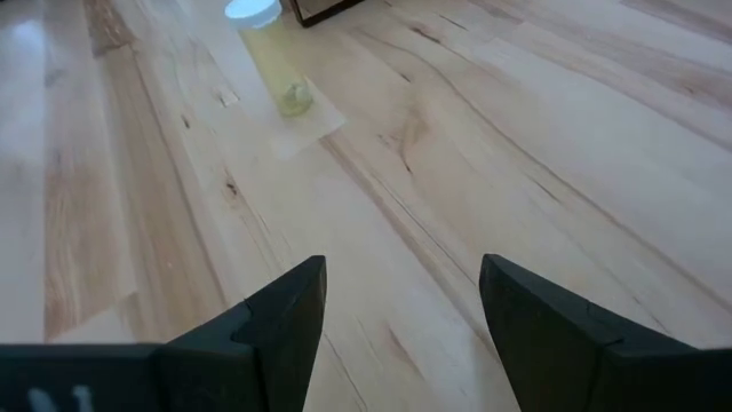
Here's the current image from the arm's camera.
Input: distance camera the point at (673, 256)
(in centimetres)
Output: That's 13.2 centimetres.
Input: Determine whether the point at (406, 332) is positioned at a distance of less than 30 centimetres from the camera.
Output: Yes.
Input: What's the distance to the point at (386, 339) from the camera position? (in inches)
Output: The camera is 5.3 inches from the point at (386, 339).
